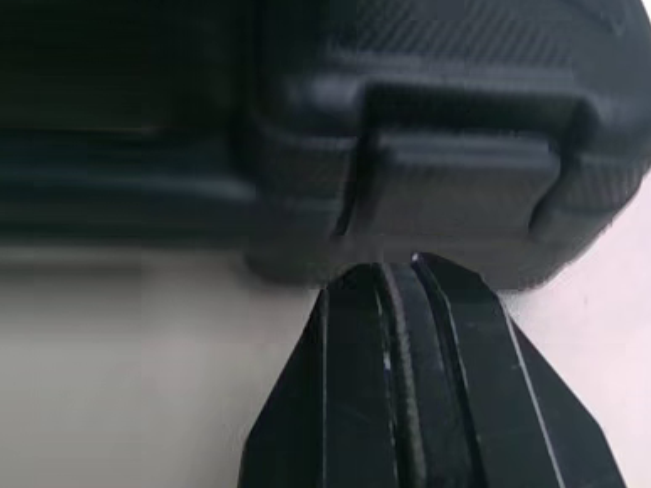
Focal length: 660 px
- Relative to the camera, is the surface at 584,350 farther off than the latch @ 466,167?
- Yes
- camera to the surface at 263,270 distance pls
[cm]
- About 12.0 cm
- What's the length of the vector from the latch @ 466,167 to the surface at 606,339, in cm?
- About 6.6 cm
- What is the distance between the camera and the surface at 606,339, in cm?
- About 13.6 cm
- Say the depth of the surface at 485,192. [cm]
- About 9.8 cm
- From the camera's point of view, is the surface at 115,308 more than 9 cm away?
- Yes
